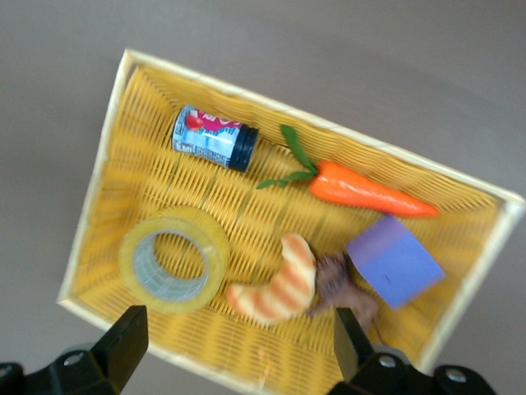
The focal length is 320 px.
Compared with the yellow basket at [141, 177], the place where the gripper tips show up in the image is lower.
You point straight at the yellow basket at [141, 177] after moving 129 mm to the left and 61 mm up.
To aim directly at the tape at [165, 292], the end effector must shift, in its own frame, down.
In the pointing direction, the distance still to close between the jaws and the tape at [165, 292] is 190 mm.
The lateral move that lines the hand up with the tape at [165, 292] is 100 mm to the left.
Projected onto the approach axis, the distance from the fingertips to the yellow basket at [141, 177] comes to 210 mm.
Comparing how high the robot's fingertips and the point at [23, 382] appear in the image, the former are higher.
